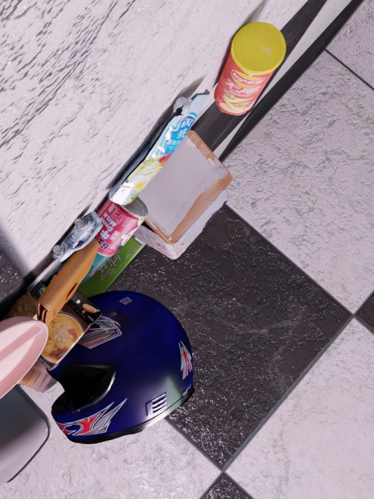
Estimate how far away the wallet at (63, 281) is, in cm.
97.2
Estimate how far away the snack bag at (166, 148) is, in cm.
91.2
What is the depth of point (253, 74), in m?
0.91
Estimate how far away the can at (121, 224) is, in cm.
99.5
